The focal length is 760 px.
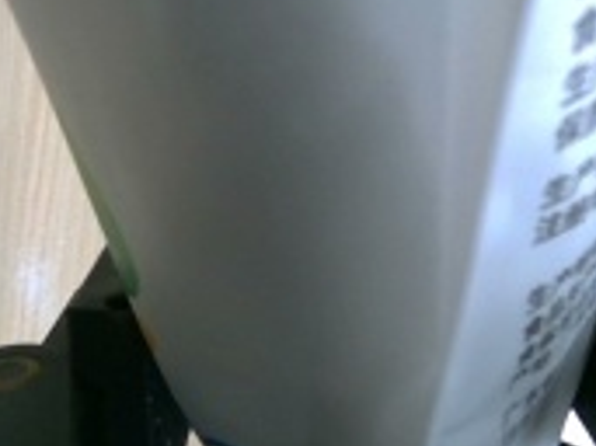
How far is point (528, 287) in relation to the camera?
2.43 inches

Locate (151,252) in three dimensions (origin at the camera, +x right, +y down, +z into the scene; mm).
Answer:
(-13, 3, 67)

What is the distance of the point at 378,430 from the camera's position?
0.224 ft

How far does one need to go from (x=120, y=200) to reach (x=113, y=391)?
0.025 metres

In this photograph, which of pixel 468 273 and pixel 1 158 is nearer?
pixel 468 273

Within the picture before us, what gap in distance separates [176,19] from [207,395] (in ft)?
0.133

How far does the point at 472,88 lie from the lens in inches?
1.91

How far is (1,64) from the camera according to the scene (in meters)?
0.225

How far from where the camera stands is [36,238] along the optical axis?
270mm

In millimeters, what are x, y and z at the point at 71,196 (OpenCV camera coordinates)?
(-84, -10, 280)

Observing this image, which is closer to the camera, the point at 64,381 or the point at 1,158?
the point at 64,381

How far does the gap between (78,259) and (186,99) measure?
258mm

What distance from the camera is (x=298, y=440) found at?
73 mm

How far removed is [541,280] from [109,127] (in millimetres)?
37

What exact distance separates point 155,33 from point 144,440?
4.7cm

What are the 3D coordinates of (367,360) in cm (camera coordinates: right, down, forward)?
(0.6, 1.1, 6.3)

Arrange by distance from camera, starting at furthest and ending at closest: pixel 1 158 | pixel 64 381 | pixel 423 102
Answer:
pixel 1 158 > pixel 64 381 > pixel 423 102

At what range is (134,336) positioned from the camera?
0.081 m

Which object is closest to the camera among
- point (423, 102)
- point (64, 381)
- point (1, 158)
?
point (423, 102)

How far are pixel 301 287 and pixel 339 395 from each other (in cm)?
1.2

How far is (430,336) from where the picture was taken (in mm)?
61

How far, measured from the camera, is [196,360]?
0.241 ft
